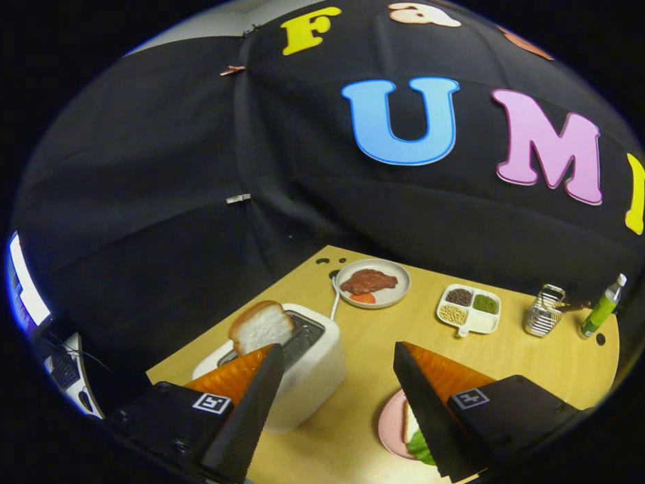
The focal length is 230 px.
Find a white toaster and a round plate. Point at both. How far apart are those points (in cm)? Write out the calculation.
White toaster: at (314, 376), depth ~ 25.1 cm
Round plate: at (397, 293), depth ~ 58.6 cm
Offset in the image plane ~ 19.4 cm
Depth offset = 58.6 - 25.1 = 33.5 cm
Distance = sqrt(offset in the image plane**2 + depth offset**2) = sqrt(19.4**2 + 33.5**2) = 38.7 cm
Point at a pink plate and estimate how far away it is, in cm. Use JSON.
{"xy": [391, 422], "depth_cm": 25.7}
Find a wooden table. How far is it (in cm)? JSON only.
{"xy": [376, 331], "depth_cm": 47.9}
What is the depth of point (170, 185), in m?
0.581
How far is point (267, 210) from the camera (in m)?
0.912
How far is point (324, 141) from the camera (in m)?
0.666
